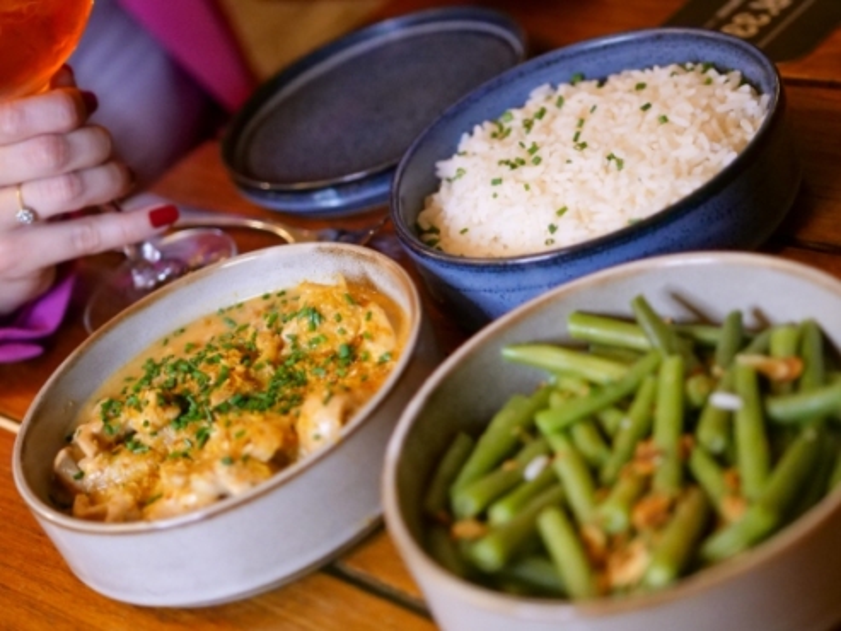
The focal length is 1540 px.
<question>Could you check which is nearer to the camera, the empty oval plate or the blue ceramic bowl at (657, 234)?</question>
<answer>the blue ceramic bowl</answer>
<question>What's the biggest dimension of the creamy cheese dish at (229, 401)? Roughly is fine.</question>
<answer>6 in</answer>
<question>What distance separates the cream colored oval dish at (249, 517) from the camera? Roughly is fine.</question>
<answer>21 in</answer>
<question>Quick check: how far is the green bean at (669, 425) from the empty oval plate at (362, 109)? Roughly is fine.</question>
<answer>15 in</answer>
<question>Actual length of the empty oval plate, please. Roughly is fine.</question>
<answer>7 in</answer>
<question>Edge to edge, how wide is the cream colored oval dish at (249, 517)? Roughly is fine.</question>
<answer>6 in</answer>
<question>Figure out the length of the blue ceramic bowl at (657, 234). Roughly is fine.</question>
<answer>6 in</answer>
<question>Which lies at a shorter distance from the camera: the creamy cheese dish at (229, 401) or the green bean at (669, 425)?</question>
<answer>the green bean</answer>
